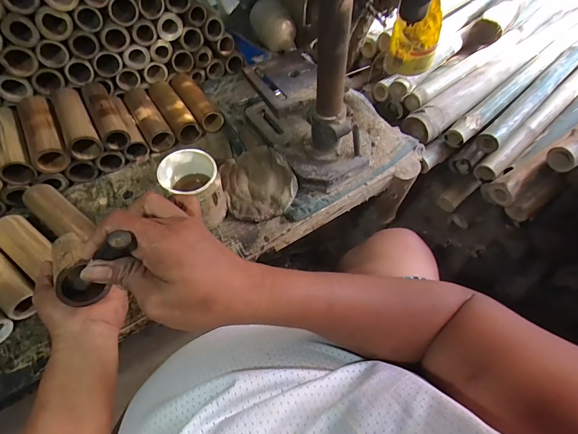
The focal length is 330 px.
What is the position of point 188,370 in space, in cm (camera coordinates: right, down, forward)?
(-10.2, 15.6, 33.3)

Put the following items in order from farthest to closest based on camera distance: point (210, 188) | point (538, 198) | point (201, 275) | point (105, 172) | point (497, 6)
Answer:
point (497, 6) → point (105, 172) → point (538, 198) → point (210, 188) → point (201, 275)

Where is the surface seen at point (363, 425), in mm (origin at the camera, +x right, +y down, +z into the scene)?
(52, 147, 231)

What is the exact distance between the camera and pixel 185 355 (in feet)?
1.16

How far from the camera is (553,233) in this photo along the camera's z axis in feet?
2.24

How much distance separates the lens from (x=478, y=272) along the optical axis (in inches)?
39.08

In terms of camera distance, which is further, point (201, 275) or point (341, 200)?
point (341, 200)

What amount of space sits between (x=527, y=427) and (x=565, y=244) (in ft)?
2.15

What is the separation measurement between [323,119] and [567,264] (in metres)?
0.64

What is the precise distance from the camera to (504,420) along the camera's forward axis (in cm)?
20.9

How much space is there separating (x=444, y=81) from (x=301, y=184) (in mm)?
483

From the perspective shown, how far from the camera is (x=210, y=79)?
860mm

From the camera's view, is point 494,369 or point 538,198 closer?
point 494,369

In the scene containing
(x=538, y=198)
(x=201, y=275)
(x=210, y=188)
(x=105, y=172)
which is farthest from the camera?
(x=105, y=172)

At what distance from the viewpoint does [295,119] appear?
0.71 meters

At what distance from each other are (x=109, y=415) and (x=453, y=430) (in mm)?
313

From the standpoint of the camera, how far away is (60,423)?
0.30 metres

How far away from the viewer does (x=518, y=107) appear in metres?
0.73

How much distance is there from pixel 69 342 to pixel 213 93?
0.66 meters

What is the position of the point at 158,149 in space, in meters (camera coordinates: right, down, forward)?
(-0.287, -0.148, 0.718)

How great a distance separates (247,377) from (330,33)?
442 millimetres

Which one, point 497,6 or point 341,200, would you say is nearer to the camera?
point 341,200

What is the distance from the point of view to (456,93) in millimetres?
763
